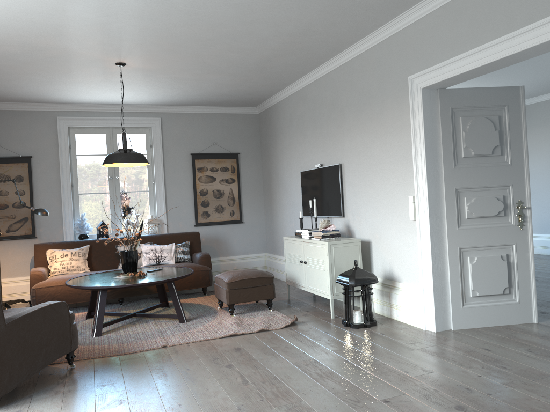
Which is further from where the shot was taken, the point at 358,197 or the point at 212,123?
the point at 212,123

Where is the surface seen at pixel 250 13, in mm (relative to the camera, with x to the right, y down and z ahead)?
(-205, -1558, 3916)

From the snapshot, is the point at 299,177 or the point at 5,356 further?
the point at 299,177

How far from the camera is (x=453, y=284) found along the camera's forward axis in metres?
4.06

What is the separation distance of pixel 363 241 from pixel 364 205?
1.26 feet

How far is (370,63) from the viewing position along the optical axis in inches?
187

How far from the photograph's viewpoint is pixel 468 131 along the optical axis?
4.07m

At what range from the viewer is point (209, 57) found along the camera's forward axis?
499cm

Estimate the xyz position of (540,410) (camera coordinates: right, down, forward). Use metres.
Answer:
(1.39, 1.09, 2.50)

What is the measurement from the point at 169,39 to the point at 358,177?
233 cm

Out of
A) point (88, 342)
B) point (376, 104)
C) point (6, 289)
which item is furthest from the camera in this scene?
point (6, 289)

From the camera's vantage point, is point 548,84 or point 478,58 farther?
point 548,84

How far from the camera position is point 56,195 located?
671 centimetres

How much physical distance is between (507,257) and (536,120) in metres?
5.26

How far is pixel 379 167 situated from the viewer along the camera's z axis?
4.69 m

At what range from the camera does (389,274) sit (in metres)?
4.63

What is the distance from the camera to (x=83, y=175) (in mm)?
6884

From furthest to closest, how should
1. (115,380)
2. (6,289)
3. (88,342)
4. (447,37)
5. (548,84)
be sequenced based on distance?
(548,84) > (6,289) > (88,342) > (447,37) > (115,380)

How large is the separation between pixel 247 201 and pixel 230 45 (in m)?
3.43

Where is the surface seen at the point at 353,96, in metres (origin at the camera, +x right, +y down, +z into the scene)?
(0.84, -1.13, 5.06)

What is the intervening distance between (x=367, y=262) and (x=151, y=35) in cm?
306

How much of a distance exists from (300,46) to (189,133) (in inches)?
122

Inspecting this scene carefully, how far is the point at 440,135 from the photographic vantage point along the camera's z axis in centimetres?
407
